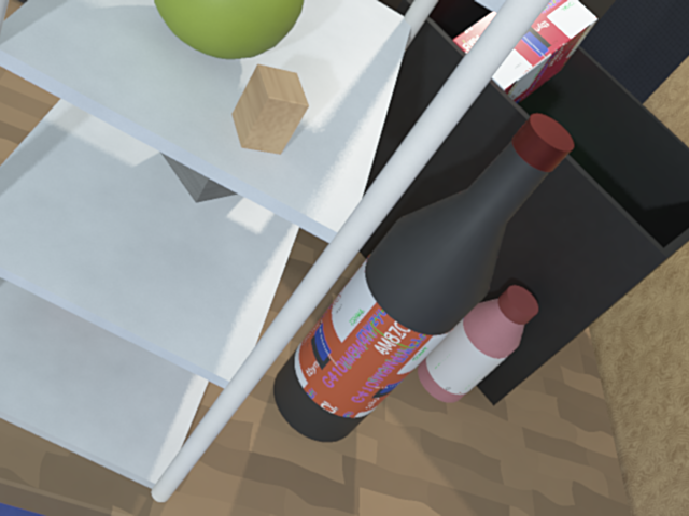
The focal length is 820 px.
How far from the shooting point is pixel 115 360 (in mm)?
583

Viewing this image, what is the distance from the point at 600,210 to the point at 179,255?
0.33 m

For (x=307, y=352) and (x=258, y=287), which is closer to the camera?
(x=258, y=287)

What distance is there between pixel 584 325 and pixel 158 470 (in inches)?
14.04

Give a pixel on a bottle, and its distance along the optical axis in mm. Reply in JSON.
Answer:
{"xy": [477, 345], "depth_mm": 680}

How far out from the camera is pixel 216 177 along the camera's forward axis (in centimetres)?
36.5

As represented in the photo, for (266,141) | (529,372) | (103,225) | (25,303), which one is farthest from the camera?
(529,372)

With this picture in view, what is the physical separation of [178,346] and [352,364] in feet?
0.51

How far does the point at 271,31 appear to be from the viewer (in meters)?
0.39

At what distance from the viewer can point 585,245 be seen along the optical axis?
0.66 metres

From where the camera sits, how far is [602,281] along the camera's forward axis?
65.5cm

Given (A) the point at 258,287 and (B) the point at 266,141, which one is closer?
(B) the point at 266,141

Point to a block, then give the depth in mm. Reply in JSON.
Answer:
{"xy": [269, 110], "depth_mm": 364}

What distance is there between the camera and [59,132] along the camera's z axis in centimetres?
51.5

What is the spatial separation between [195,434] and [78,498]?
0.10 meters

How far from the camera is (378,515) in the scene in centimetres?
61.8

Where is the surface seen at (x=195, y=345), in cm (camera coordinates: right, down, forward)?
(-8.4, 5.0, 46.0)

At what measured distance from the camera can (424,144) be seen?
0.33 m

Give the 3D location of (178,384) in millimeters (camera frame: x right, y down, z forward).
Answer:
(-122, 93, 596)
